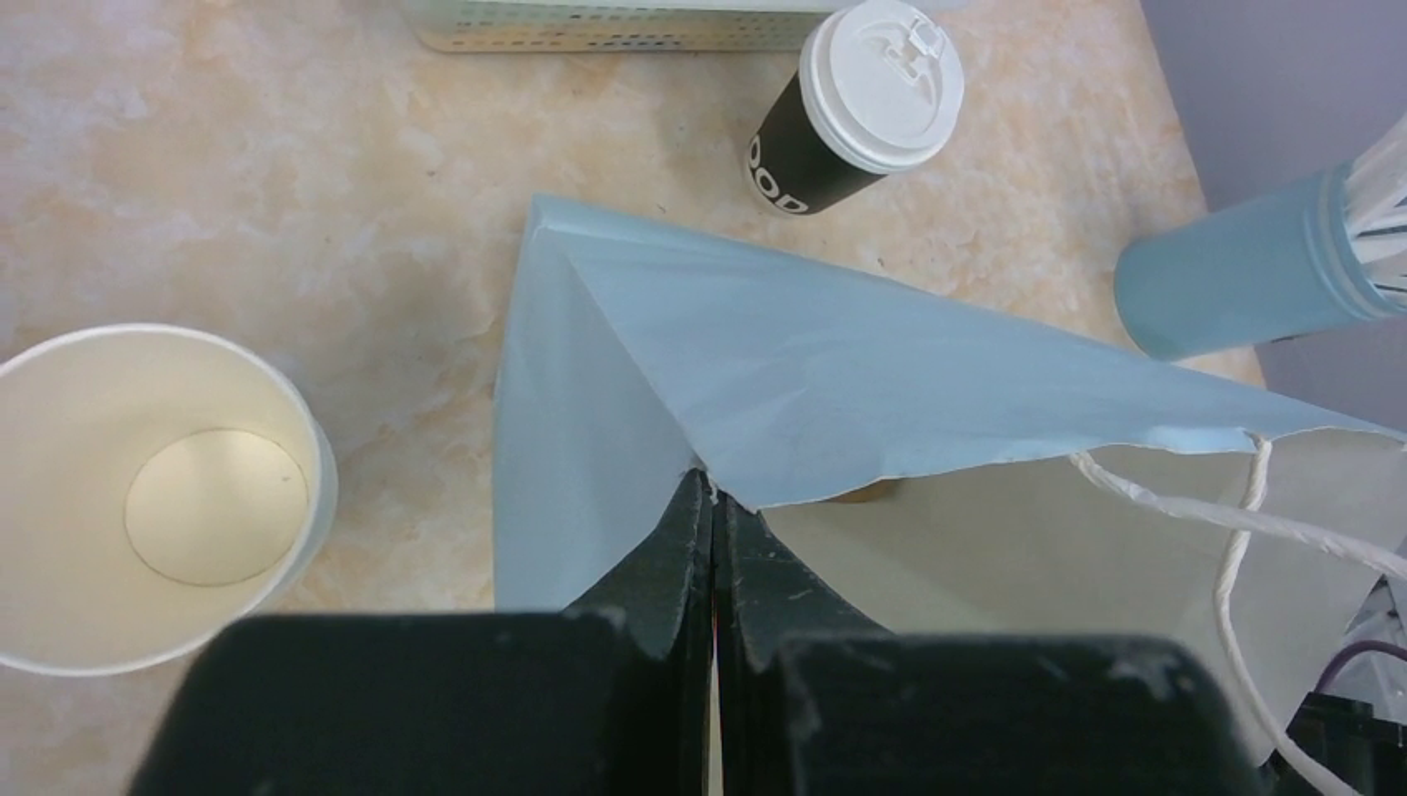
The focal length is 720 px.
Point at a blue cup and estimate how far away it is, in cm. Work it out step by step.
Location: (1248, 277)
Edge pixels: (1225, 211), (1273, 339)
Size in the image = sqrt((1273 - 1225)^2 + (339 - 211)^2) = 137 px
Real size: about 9.8 cm
Depth = focal length * real size / size in the image = 720 * 9.8 / 137 = 51.5 cm
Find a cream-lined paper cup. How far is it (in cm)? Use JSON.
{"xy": [168, 471], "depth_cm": 27.2}
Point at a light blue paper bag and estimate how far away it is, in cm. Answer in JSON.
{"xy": [710, 352], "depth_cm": 18.0}
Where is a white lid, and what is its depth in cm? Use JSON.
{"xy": [881, 67], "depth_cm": 35.8}
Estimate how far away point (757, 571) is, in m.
0.092
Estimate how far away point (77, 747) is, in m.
0.290
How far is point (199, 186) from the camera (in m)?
0.338
